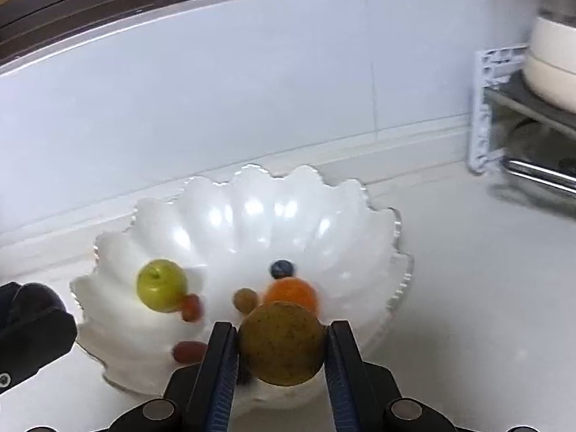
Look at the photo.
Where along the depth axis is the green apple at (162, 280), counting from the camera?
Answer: Around 34.2 cm.
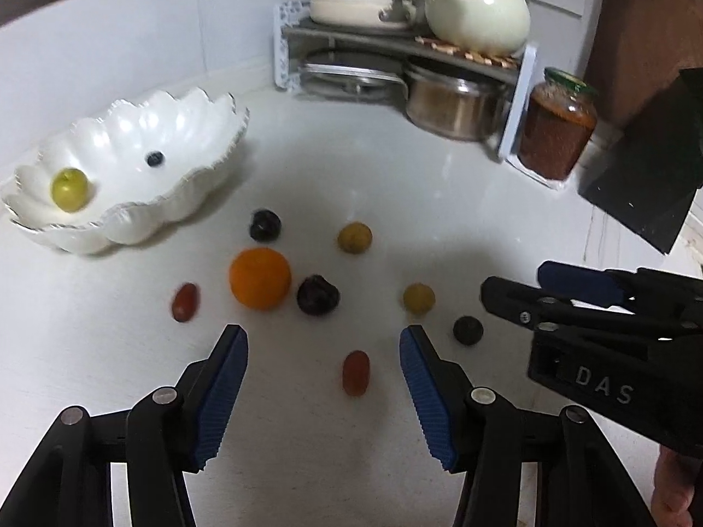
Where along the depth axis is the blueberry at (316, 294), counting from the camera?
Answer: Around 22.4 cm.
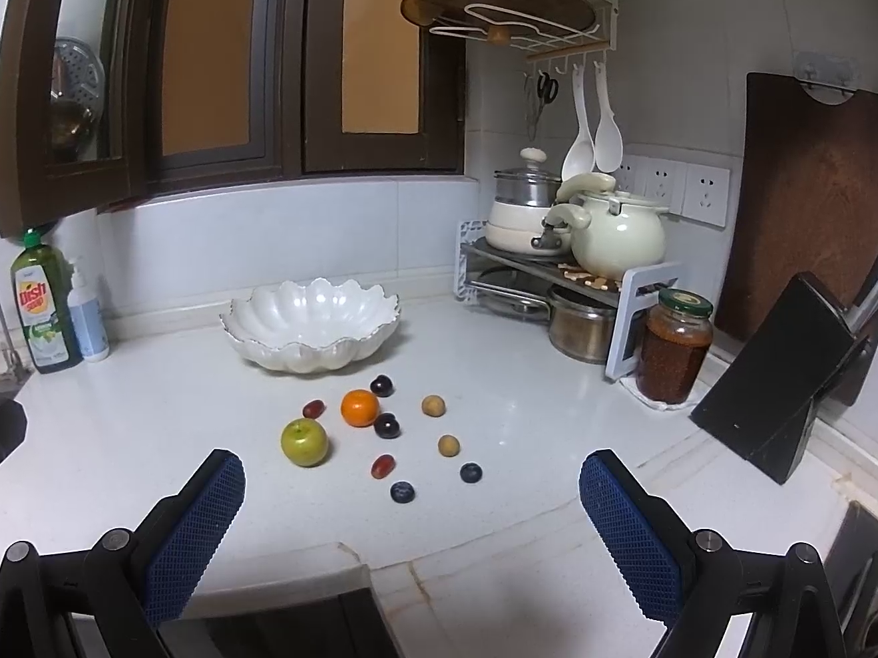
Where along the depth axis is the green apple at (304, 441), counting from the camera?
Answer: Around 38.0 cm.
